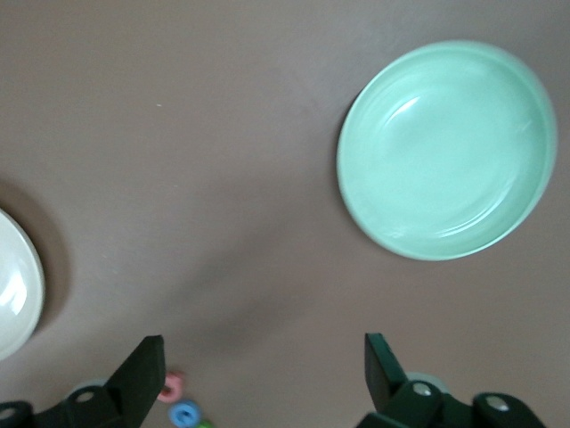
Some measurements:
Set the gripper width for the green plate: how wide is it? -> It measures about 20.3 cm.
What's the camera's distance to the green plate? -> Roughly 33.8 cm.
